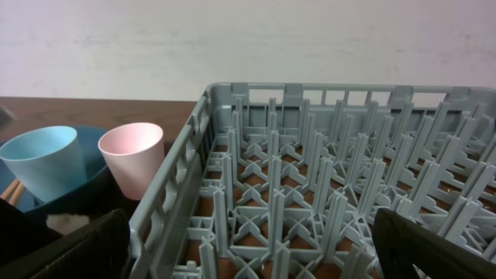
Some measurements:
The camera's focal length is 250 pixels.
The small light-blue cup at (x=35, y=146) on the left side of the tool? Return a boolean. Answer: true
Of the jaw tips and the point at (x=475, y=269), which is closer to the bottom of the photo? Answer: the point at (x=475, y=269)
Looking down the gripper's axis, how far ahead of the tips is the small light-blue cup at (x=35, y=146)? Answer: ~8.1 in
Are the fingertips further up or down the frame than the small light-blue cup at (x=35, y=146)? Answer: down
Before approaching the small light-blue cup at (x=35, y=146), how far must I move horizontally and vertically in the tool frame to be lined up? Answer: left: 10.4 in, then down: 2.6 in
